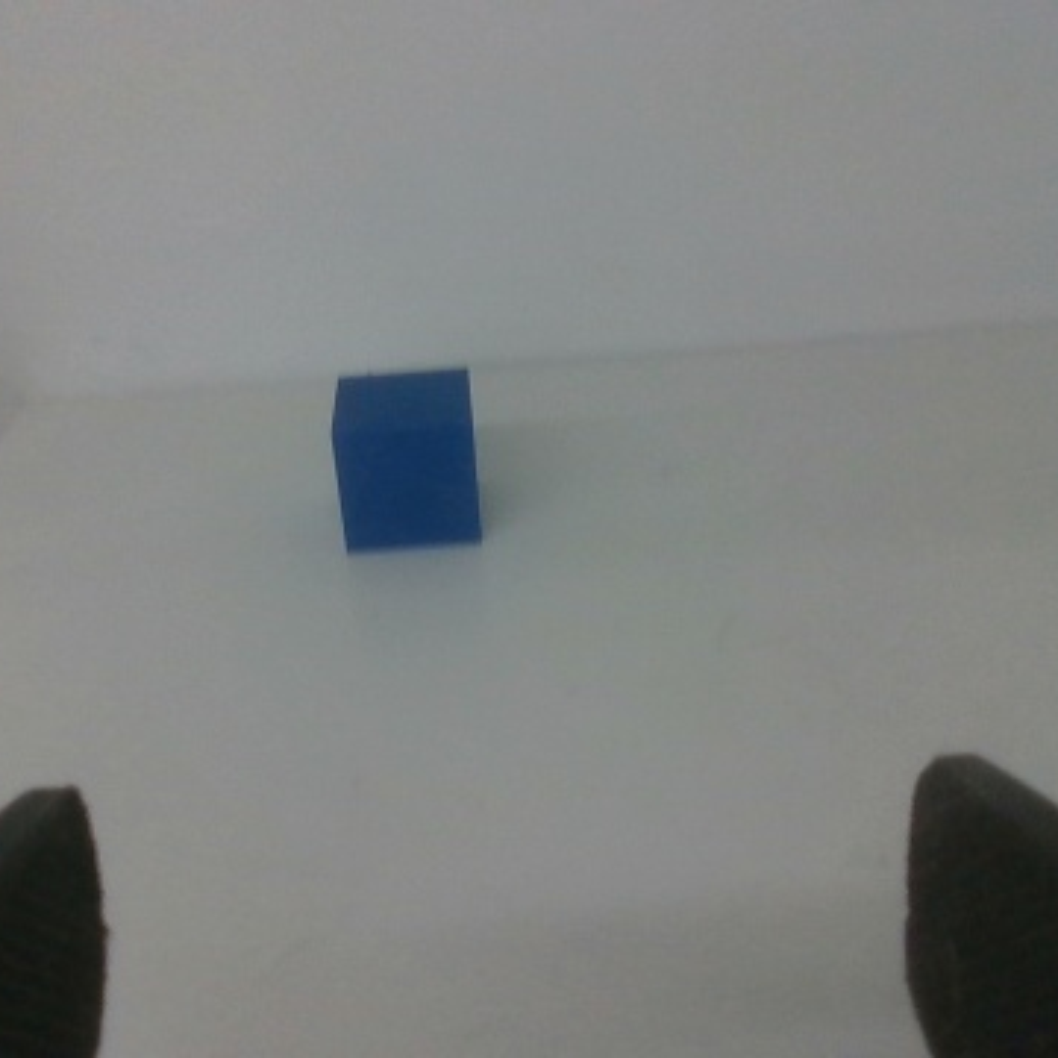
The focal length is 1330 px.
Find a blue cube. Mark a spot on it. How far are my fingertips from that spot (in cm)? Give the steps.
Where the fingertips would meet: pixel (516, 876), depth ~ 11.9 cm
Blue cube: pixel (412, 459), depth ~ 47.4 cm
Ahead = object depth - fingertip depth = 47.4 - 11.9 = 35.5 cm
Right of the fingertips ~ -2.5 cm
Down from the fingertips ~ -5.6 cm
Total distance = sqrt(ahead**2 + right**2 + down**2) = sqrt(35.5**2 + (-2.5)**2 + (-5.6)**2) = 36.0 cm
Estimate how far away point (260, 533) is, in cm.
51.6
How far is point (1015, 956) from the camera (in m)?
0.098
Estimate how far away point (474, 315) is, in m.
0.628
